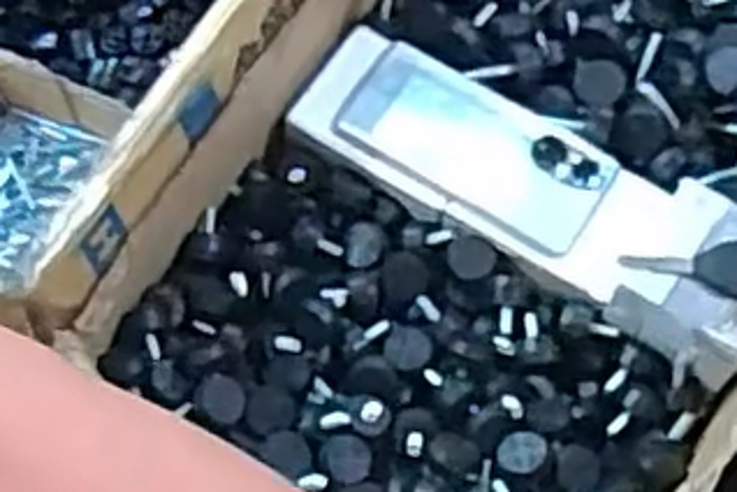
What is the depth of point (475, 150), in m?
0.83
